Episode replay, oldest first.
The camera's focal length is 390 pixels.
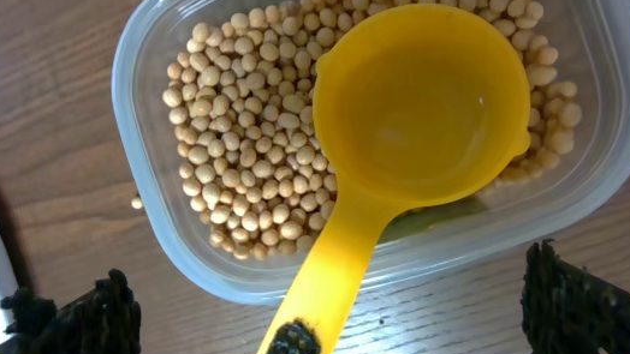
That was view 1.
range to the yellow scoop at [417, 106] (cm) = 13.2
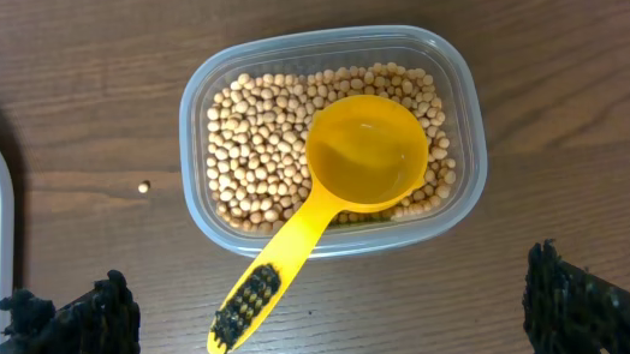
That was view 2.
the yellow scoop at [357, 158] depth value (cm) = 21.7
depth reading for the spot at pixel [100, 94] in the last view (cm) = 29.0
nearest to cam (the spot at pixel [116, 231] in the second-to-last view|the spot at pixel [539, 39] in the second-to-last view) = spot at pixel [539, 39] in the second-to-last view
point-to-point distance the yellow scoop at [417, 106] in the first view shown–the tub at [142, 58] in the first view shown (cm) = 9.8
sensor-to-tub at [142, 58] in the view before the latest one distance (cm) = 13.7
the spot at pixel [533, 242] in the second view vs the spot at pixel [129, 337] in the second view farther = spot at pixel [533, 242] in the second view
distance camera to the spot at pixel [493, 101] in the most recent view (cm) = 27.6
